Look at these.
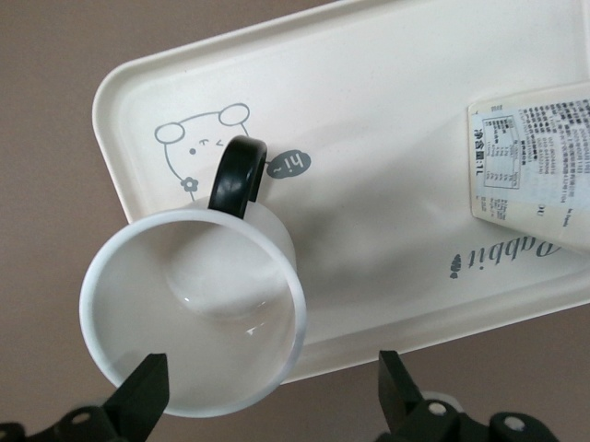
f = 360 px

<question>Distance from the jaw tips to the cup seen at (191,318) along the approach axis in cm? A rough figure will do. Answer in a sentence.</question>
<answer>Ignoring sideways offset, the cup seen at (191,318) is ahead of the fingertips along the gripper's pointing direction by 5 cm.</answer>
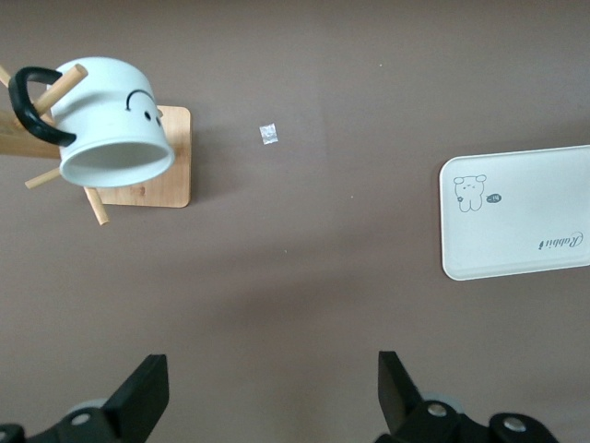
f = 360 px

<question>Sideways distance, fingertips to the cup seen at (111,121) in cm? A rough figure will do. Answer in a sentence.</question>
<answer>Laterally, the cup seen at (111,121) lies away from the gripper tips by 14 cm left.</answer>
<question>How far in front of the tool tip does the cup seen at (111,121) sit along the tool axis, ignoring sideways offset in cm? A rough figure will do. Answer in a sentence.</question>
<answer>Measured along the approach axis, the fingertips are short of the cup seen at (111,121) by 12 cm.</answer>
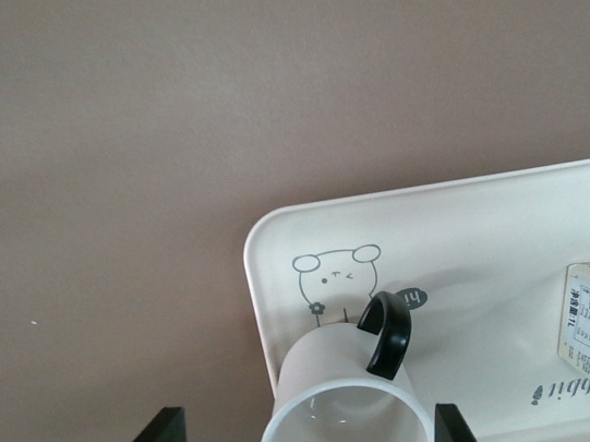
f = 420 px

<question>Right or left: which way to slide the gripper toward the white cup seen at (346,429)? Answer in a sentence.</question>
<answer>To reach the white cup seen at (346,429), the hand has to go right.</answer>
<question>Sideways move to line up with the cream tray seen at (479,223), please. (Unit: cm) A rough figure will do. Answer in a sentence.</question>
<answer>The lateral shift required before the jaws line up with the cream tray seen at (479,223) is 10 cm right.</answer>
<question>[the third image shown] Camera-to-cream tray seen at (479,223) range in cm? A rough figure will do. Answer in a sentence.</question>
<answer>The cream tray seen at (479,223) has a depth from the camera of 28 cm.</answer>
